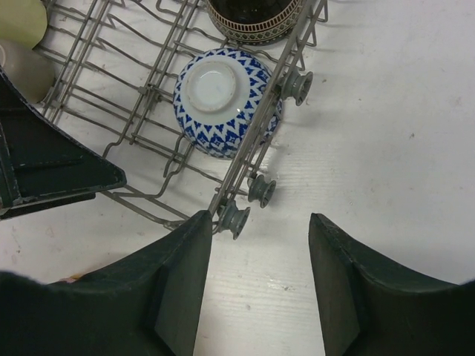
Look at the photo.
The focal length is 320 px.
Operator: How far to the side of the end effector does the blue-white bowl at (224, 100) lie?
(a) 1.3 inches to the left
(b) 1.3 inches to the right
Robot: a
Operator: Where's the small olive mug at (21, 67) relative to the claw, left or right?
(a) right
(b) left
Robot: b
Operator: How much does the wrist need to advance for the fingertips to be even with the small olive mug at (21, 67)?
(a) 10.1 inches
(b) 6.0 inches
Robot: a
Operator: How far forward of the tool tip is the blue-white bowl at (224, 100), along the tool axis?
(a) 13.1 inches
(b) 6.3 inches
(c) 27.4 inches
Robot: b
